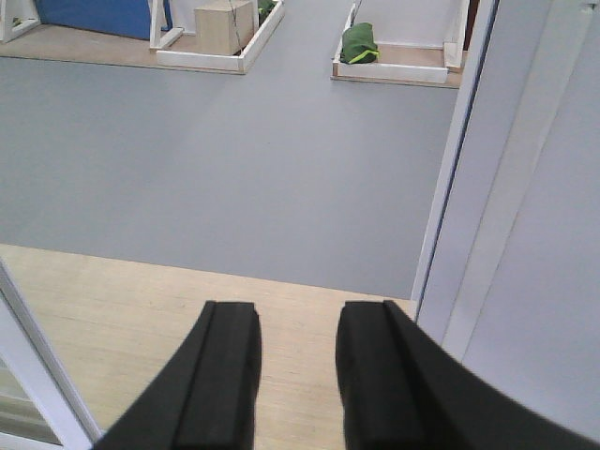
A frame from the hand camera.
Question: I'd like the distance from the camera to the spot at pixel x=184, y=197.
Answer: 1.80 metres.

Question: Please estimate how far the spot at pixel x=536, y=255 lies from the spot at pixel x=259, y=204.
Answer: 1.38 metres.

Question: What is the distance between the camera and the spot at pixel x=536, y=255?
Answer: 0.44 metres.

Question: Roughly how far is the spot at pixel x=156, y=248 from the spot at pixel x=501, y=155 in the actual scene?
Answer: 1.36 metres.

Question: Give me the range from the camera to the spot at pixel x=137, y=78.
Answer: 2.67 metres.

